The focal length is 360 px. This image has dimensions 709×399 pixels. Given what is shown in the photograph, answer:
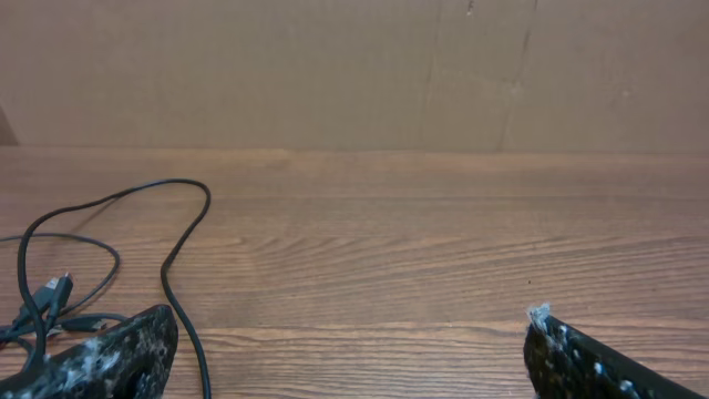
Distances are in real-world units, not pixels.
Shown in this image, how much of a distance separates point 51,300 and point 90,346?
0.305 meters

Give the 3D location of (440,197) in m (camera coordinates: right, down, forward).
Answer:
(0.114, -0.004, 0.490)

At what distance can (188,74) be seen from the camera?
0.548 metres

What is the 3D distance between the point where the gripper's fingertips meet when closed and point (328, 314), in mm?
225

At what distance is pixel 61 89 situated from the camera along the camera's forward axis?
551 mm

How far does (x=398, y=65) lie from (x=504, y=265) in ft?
1.128

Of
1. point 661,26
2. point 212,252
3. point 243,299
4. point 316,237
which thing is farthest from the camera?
point 661,26

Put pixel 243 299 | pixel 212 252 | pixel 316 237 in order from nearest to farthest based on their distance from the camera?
pixel 243 299
pixel 212 252
pixel 316 237

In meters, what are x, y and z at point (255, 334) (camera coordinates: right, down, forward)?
(-0.081, 0.107, 0.289)

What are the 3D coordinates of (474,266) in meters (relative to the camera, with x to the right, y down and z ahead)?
(0.122, 0.068, 0.369)

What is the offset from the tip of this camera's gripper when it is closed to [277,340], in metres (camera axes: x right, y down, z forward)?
(-0.061, 0.077, 0.189)

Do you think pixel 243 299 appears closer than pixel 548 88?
Yes

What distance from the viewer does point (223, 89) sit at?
560mm

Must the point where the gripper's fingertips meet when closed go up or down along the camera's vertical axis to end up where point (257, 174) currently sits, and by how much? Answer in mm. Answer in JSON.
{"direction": "up", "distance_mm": 72}

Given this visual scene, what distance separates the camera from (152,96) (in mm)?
561

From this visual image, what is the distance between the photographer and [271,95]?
1.869 ft

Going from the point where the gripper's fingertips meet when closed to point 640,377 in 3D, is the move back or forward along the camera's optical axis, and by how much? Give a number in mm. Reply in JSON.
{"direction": "back", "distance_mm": 34}

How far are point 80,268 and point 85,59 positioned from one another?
358 mm

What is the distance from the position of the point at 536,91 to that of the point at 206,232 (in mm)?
546

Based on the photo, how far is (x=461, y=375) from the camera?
0.866ft

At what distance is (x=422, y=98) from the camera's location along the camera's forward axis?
0.585m

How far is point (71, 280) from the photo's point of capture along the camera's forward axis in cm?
30.8

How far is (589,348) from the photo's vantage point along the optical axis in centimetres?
7.2

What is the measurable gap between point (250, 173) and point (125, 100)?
0.790 feet

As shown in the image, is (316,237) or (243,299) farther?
(316,237)

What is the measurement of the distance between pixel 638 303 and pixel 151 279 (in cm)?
45.7

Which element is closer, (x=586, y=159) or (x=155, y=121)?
(x=155, y=121)
